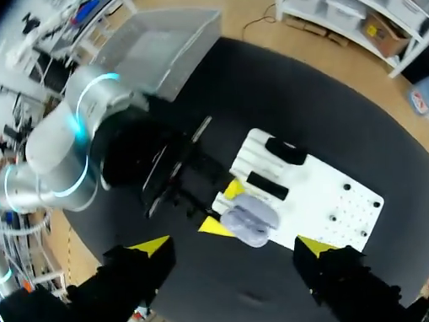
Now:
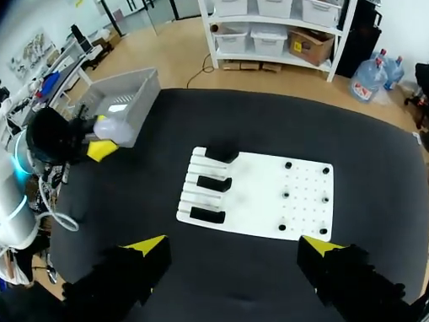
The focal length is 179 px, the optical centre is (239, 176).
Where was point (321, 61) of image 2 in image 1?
[390, 55]
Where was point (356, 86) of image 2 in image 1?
[416, 95]
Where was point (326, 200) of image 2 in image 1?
[365, 234]
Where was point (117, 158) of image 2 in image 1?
[152, 112]
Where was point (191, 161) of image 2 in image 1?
[244, 144]
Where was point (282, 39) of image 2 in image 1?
[359, 17]
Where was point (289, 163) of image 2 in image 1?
[348, 185]
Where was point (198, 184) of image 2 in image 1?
[248, 179]
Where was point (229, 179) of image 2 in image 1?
[287, 190]
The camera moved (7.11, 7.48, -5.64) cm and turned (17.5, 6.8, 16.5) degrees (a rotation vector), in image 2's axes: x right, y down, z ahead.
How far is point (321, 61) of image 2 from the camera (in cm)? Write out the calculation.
Same point in image 1: (390, 55)
Lens distortion: too large to triangulate
Estimated depth ≈ 125.2 cm
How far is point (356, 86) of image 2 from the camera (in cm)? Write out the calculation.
Same point in image 1: (416, 95)
Lens distortion: too large to triangulate
Estimated depth ≈ 122.3 cm
